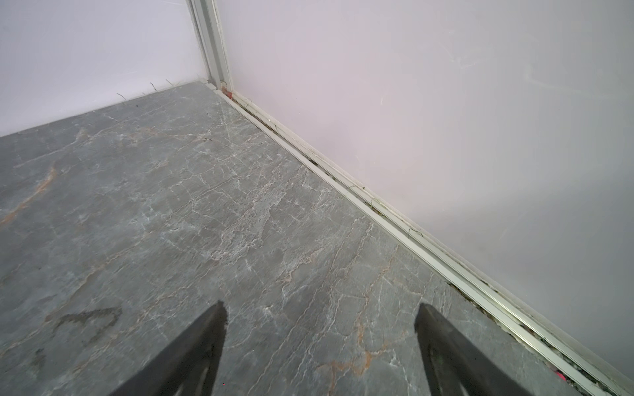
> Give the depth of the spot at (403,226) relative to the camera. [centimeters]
I'd say 28.8 centimeters.
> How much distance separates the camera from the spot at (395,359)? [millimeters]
165 millimeters from the camera.
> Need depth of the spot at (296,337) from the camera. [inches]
Around 6.6 inches.
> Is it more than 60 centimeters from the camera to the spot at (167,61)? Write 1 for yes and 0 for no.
0
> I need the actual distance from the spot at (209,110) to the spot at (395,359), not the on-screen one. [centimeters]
About 37.2 centimeters apart.
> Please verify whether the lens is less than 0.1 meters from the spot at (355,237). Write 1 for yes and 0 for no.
0
